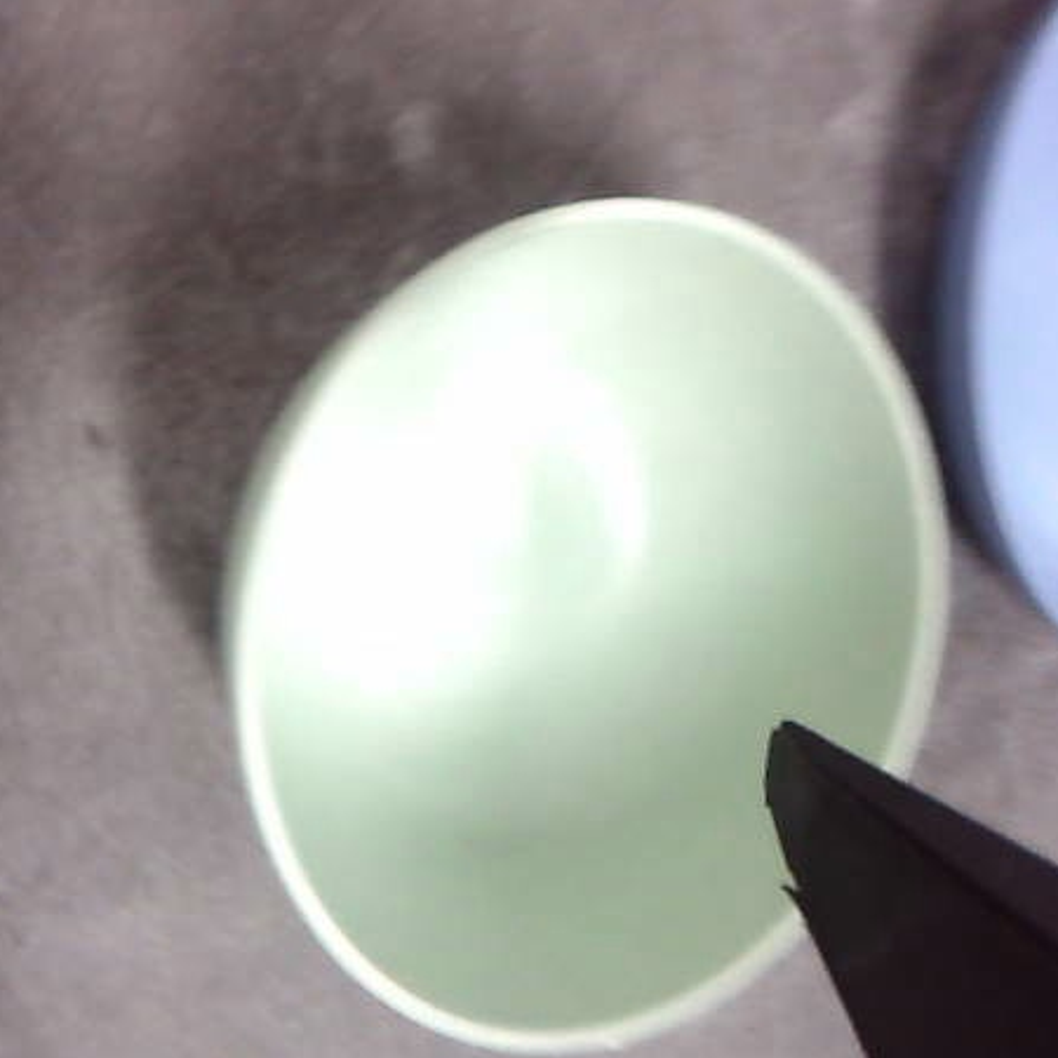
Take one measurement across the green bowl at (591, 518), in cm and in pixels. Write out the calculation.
Real size ≈ 13.6 cm
Edges: (344, 968), (810, 264)
Size in the image = √((810 − 344)² + (968 − 264)²) = 844 px
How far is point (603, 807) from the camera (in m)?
0.214
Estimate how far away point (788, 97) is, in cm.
24.3
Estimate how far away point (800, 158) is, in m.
0.246
